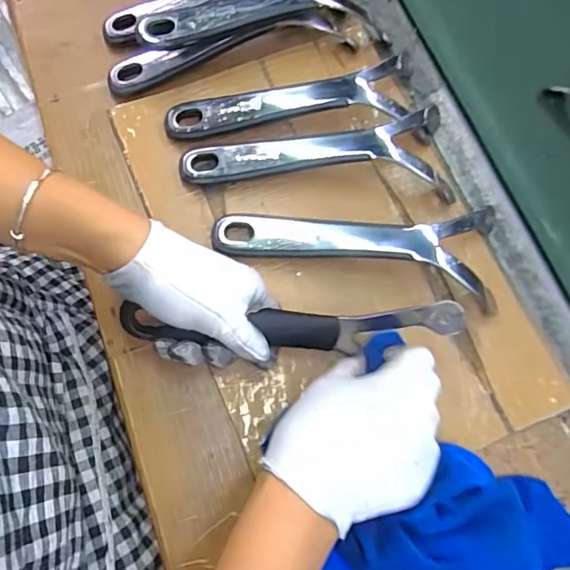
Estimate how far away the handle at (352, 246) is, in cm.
38.9
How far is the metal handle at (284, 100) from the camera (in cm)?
42.2
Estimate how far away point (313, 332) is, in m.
0.337
